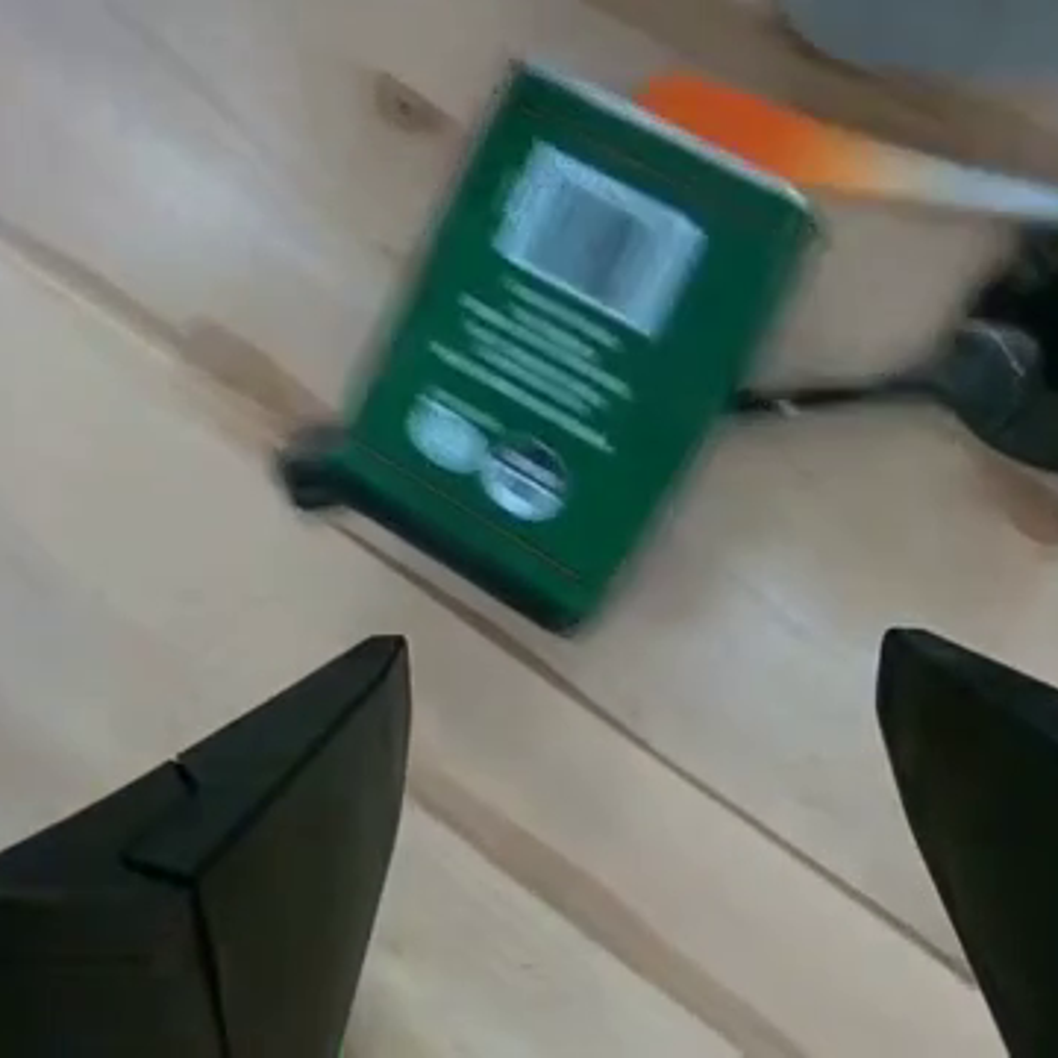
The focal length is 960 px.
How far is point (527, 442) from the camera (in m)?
0.16
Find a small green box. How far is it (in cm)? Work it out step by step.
Location: (601, 283)
Edge pixels: (437, 553), (684, 132)
Size in pixels = √((684 - 437)² + (553 - 132)²) = 488 px
Physical size ≈ 8.1 cm
Depth = focal length × physical size / size in pixels = 960 × 8.1 / 488 = 15.9 cm
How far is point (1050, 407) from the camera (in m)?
0.15
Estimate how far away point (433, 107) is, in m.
0.19
